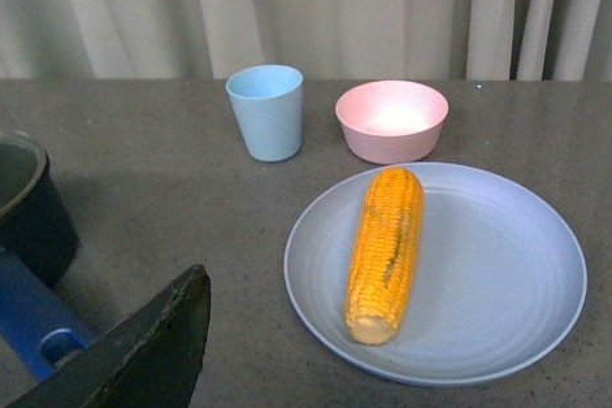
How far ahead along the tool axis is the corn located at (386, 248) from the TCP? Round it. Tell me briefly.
Estimated 21 centimeters.
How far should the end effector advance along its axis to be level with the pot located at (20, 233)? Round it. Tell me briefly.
Close to 22 centimeters.
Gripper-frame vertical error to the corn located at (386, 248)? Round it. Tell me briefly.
You'd move 17 centimeters down.
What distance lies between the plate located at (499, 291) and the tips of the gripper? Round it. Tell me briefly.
Roughly 31 centimeters.
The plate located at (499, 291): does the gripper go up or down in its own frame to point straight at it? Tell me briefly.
The gripper should go down.
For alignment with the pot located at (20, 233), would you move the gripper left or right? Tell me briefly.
Looks like left.
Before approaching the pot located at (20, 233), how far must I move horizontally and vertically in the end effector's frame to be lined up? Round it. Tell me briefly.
Go 27 centimeters left and 16 centimeters down.
